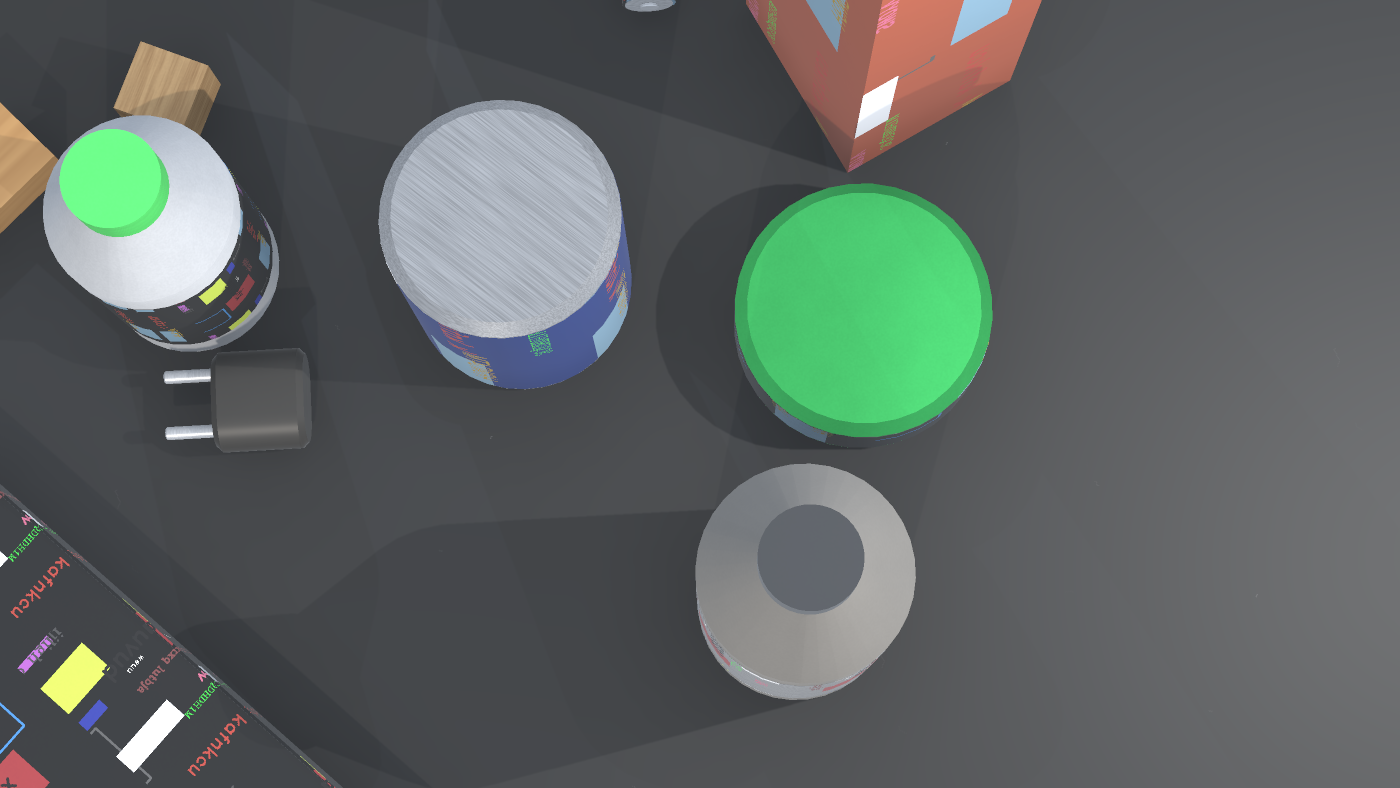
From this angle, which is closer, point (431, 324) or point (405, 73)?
point (431, 324)

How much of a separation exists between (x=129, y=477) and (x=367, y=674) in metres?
0.105

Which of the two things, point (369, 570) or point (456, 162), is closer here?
point (456, 162)

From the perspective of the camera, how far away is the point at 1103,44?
97.8 centimetres

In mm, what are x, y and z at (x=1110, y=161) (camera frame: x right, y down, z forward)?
(141, -80, 971)

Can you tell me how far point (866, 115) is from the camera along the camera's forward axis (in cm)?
89.8

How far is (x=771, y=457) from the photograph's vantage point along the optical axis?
0.957m

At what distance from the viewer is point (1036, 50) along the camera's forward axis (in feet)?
3.206

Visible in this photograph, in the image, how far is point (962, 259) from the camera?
931 mm

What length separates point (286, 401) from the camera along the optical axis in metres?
0.938

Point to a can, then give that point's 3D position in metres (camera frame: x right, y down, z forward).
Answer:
[862, 315], at (0.053, -0.026, 0.928)

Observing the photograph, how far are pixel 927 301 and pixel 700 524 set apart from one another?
10.8 centimetres

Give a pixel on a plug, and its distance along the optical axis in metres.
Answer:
(253, 400), 0.938 metres

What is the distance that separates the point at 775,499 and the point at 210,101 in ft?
0.897

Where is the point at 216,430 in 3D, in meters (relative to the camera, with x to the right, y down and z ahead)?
(-0.160, 0.012, 0.938)

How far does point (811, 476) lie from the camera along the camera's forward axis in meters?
0.836

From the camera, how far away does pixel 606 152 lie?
97.3 centimetres

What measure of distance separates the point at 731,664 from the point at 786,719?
2.73 inches
